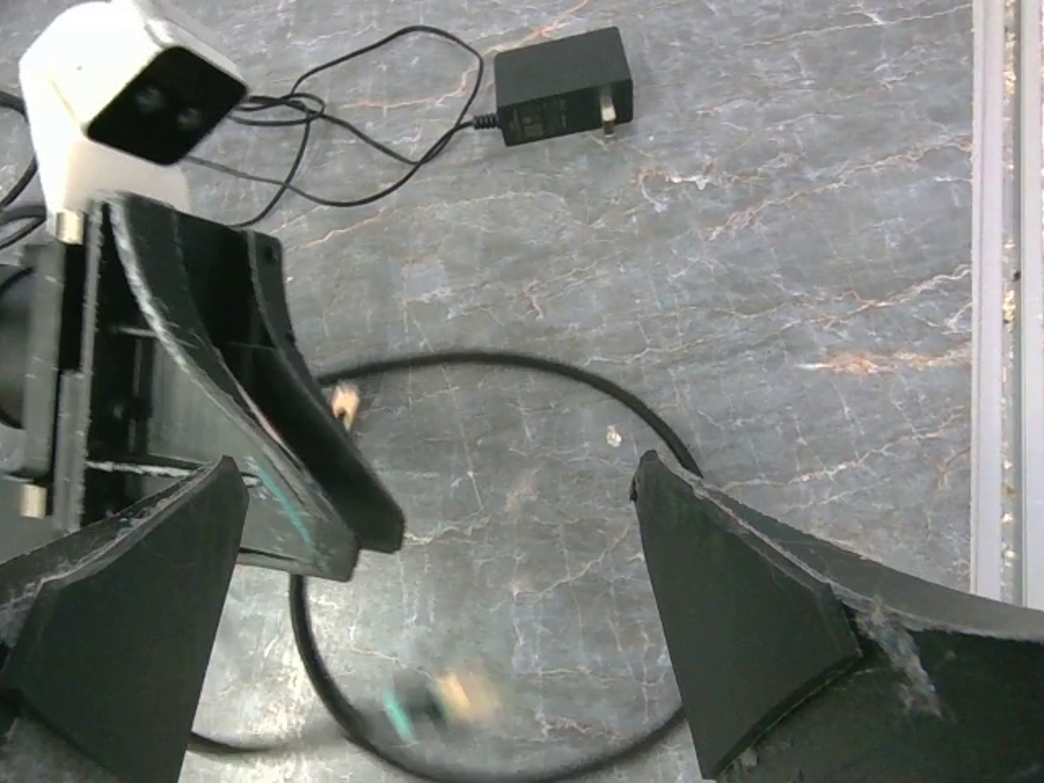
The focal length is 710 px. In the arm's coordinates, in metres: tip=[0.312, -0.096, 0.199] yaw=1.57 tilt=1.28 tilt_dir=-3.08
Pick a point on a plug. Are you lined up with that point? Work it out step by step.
Plug: pixel (566, 74)
Going straight down, the gripper lands at: (533, 585)
Gap right in the picture ≈ 0.036 m
Gap up in the picture ≈ 0.266 m
Picture right, in the arm's axes = (cos(yaw), sin(yaw)) = (cos(1.57), sin(1.57)) = (0.001, 1.000)
Picture up, in the arm's axes = (-sin(yaw), cos(yaw)) = (-1.000, 0.001)
Move = gap right × picture right + gap up × picture up = 0.036 × (0.001, 1.000) + 0.266 × (-1.000, 0.001) = (-0.266, 0.036) m
New position = tip + move = (0.312, -0.096) + (-0.266, 0.036) = (0.046, -0.060) m
Distance to move = √((-0.266)² + 0.036²) = 0.268 m
Lined up (within 0.02 m)? 0.268 ≥ 0.02, so no
